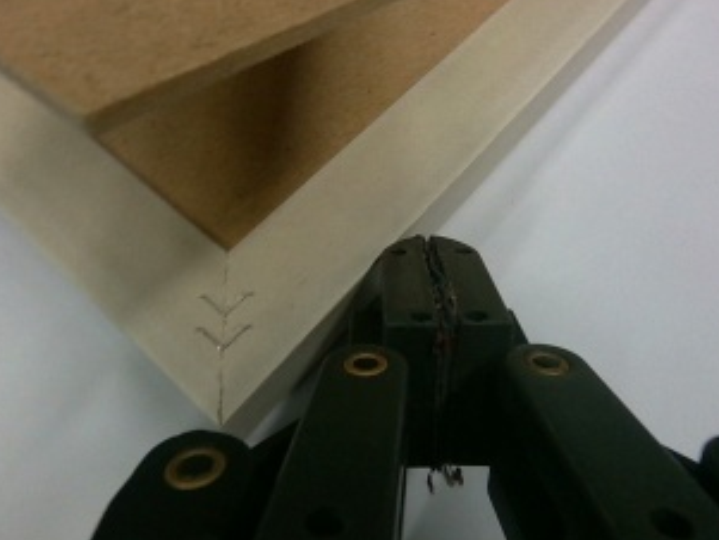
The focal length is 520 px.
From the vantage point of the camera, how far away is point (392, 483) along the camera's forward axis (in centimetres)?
5.4

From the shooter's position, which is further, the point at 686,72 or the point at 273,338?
the point at 686,72

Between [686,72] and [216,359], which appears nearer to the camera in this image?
[216,359]

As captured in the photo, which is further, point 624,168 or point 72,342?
point 624,168

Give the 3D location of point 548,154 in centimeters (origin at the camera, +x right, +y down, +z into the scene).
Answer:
(5.1, -3.1, 13.8)

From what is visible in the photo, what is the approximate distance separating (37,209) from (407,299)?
89mm

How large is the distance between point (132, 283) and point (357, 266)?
4.5 cm

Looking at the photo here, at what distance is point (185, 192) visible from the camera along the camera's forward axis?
0.426 ft

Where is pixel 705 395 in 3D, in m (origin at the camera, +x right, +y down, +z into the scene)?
(0.079, 0.028, 0.114)

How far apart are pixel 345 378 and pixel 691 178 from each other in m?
0.124

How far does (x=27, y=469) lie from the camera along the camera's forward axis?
0.370ft

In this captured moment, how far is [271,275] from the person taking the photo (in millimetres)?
106

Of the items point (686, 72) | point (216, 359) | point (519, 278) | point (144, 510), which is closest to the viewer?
point (144, 510)

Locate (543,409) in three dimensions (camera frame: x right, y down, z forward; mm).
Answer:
(23, 17, 63)

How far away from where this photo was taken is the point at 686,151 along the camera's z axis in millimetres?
144

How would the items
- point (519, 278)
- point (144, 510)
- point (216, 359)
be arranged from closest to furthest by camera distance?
point (144, 510), point (216, 359), point (519, 278)

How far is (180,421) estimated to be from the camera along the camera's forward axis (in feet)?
0.322

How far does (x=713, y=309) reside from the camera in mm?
123

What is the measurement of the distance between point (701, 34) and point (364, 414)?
0.583 feet

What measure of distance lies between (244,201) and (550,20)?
111 millimetres

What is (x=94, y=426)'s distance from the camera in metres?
0.101

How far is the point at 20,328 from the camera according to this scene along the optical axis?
125mm
